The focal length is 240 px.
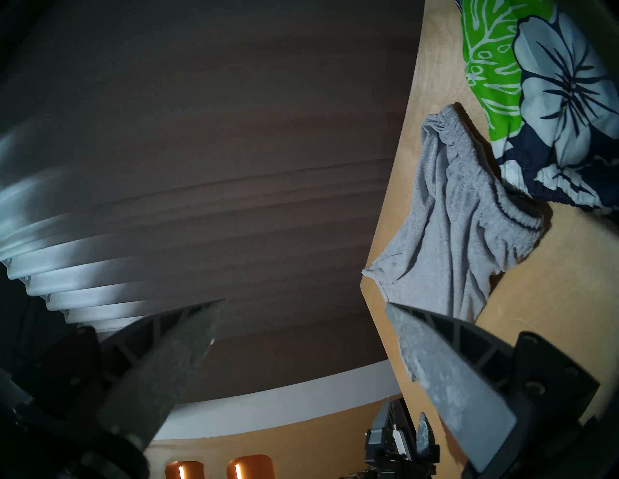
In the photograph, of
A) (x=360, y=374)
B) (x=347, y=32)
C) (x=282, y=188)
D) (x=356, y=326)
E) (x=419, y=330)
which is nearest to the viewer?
(x=419, y=330)

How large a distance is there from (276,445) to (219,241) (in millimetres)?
1263

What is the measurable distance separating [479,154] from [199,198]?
0.996m

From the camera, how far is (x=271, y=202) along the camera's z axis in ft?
3.509

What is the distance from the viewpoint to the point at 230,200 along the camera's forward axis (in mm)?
1016

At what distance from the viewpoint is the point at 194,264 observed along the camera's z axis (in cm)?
127.2

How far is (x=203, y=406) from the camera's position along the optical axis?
122.0 cm

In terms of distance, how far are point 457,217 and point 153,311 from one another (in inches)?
73.75

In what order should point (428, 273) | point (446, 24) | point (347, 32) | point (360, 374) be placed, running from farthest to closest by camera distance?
point (360, 374), point (347, 32), point (428, 273), point (446, 24)

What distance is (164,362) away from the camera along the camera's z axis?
0.067 metres

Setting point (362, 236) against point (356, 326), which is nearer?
point (362, 236)

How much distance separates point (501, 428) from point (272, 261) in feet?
4.474

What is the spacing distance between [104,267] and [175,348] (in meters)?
1.520

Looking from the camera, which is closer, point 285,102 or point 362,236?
point 285,102

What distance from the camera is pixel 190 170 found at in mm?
878

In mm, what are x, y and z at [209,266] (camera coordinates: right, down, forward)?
(-544, 160, 1304)

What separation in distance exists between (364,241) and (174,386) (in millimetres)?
1402

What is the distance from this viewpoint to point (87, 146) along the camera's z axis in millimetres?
703

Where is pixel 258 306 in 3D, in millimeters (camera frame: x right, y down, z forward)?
(-362, 522, 1761)

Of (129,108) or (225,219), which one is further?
(225,219)

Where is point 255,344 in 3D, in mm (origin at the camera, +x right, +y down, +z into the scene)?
(-463, 977, 2094)

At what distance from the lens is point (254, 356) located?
2.027 m

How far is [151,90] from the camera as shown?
0.641 m
